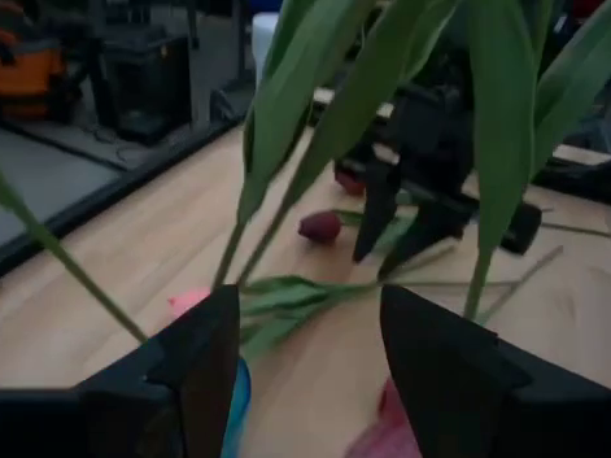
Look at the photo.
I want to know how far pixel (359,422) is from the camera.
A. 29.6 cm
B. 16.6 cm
A.
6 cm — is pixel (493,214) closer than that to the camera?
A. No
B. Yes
A.
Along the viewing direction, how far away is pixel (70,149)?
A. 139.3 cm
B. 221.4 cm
B.
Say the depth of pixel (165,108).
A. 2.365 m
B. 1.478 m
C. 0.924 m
A.
